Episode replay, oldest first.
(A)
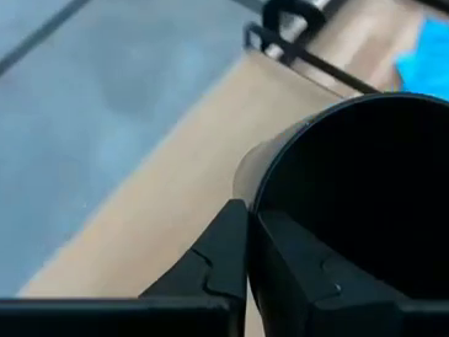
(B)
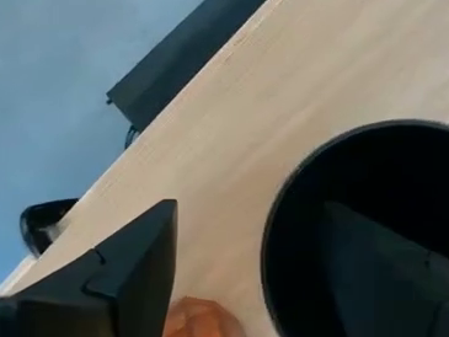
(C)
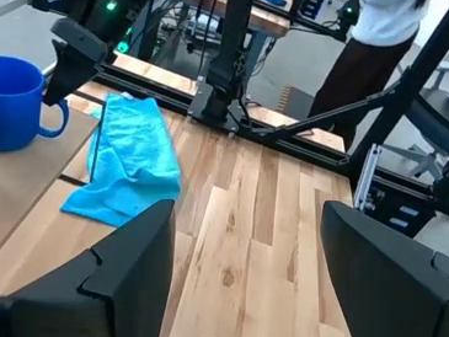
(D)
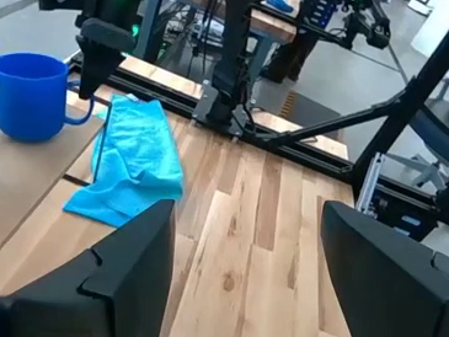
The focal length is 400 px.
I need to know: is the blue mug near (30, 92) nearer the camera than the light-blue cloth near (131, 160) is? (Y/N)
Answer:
Y
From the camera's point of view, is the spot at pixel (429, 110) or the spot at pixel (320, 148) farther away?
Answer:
The spot at pixel (429, 110)
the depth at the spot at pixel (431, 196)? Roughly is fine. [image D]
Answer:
103 centimeters
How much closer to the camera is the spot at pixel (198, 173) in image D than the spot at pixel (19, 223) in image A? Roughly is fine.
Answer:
50 centimeters
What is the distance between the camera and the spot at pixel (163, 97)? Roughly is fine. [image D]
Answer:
97 centimeters
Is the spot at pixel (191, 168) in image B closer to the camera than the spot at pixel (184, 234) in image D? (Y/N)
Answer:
Y
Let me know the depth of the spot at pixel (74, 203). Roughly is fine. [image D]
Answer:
65 centimeters
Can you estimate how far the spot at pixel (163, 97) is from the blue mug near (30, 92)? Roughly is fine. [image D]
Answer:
53 centimeters
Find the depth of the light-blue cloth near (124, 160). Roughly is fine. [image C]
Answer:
75 centimeters
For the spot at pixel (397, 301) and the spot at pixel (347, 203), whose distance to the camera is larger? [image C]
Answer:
The spot at pixel (347, 203)
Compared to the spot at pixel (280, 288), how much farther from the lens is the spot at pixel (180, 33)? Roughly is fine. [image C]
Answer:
222 centimeters
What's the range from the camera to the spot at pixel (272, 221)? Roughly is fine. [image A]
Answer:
9 centimeters
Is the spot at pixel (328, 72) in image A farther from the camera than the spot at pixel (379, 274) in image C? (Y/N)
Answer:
Y
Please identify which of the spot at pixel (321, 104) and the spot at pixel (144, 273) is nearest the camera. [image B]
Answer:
The spot at pixel (144, 273)
